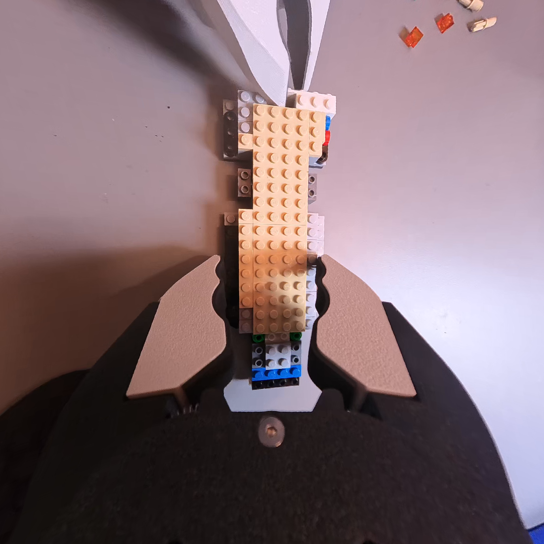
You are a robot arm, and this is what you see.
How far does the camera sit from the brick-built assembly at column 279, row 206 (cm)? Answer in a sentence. The brick-built assembly at column 279, row 206 sits 13.1 centimeters from the camera.
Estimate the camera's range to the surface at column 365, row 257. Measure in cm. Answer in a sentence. The distance from the camera to the surface at column 365, row 257 is 16.5 centimeters.
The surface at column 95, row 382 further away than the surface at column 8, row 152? No.
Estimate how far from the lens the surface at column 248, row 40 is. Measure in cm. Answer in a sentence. Measured from the camera, the surface at column 248, row 40 is 9.8 centimeters away.
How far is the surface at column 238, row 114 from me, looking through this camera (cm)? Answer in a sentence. The camera is separated from the surface at column 238, row 114 by 12.5 centimeters.
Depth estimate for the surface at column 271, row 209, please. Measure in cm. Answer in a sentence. The surface at column 271, row 209 appears at a camera distance of 13.1 centimeters.
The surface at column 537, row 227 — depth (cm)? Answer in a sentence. The surface at column 537, row 227 appears at a camera distance of 19.1 centimeters.
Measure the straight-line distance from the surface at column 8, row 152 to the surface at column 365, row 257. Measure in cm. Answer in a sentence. The real-world distance between the surface at column 8, row 152 and the surface at column 365, row 257 is approximately 21.9 centimeters.
